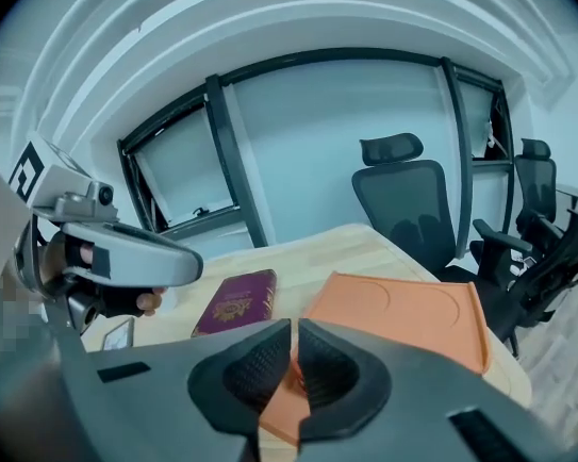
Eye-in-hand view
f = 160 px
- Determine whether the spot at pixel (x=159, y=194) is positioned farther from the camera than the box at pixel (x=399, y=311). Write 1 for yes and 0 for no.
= 1
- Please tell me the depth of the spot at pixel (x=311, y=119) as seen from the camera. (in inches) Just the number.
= 36
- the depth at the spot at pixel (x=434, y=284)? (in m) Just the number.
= 0.19
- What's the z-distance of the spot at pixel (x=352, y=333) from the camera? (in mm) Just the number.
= 80
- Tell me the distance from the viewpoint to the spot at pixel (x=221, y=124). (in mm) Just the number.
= 846
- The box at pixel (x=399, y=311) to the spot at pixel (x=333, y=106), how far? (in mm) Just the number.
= 1137
